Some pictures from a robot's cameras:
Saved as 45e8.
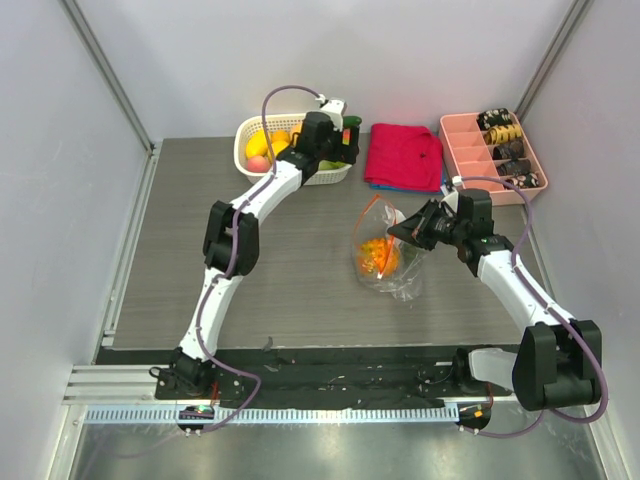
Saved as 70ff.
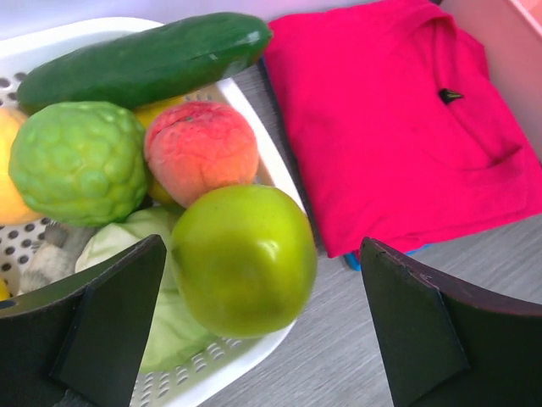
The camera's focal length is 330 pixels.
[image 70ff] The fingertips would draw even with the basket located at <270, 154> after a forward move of 3 inches.
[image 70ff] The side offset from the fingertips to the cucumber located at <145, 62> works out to 3 inches left.
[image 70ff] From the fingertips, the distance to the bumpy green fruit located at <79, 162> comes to 4 inches.
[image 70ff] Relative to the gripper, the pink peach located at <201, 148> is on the left.
